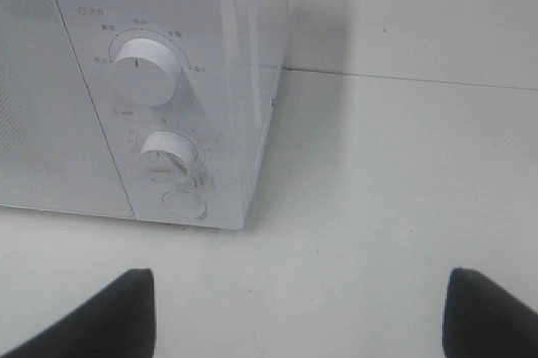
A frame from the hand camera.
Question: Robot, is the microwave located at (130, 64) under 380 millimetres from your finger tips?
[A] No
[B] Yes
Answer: [B] Yes

